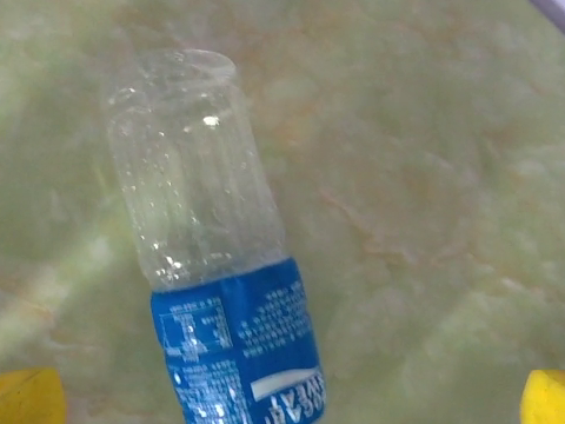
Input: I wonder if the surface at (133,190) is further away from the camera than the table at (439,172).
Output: no
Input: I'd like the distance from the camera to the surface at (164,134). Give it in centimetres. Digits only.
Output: 19.2
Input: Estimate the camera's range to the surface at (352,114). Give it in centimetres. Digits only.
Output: 27.7
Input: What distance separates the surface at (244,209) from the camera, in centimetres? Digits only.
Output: 19.4
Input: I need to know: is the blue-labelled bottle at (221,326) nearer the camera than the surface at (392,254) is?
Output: yes
